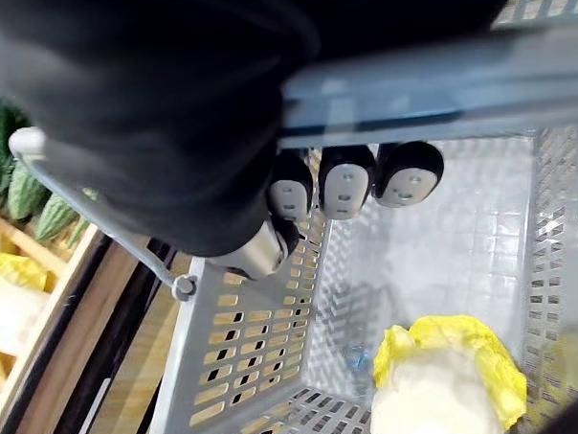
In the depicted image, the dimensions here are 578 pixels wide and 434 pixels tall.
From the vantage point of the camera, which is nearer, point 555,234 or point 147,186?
point 147,186

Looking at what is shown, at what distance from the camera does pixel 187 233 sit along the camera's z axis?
0.241 ft

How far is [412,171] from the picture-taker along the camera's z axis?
0.081 meters

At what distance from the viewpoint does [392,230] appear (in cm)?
31.4

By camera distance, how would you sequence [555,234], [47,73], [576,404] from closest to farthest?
[47,73]
[576,404]
[555,234]

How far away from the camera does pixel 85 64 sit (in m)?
0.039

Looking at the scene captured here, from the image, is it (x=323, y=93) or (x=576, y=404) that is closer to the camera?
(x=323, y=93)

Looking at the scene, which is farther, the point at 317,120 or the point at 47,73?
the point at 317,120

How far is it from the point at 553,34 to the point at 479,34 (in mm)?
11

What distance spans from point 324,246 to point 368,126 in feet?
0.904

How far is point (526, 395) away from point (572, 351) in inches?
2.92

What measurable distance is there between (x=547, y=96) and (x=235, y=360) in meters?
0.219

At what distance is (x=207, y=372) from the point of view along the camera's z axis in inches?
7.16

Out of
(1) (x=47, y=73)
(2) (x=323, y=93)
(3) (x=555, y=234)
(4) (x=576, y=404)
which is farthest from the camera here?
(3) (x=555, y=234)

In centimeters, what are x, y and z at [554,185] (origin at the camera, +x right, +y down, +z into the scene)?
(21.3, -2.5, 23.5)

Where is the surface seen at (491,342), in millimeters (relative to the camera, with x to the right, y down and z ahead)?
(165, 103, 234)

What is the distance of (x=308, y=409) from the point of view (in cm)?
25.7

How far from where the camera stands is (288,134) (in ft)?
0.243

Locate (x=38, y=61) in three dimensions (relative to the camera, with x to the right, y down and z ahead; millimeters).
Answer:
(-34, -21, 39)

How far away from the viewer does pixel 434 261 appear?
29.0 cm

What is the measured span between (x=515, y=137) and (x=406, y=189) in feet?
0.936

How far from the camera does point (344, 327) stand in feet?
1.032

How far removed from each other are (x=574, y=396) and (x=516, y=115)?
0.180 m
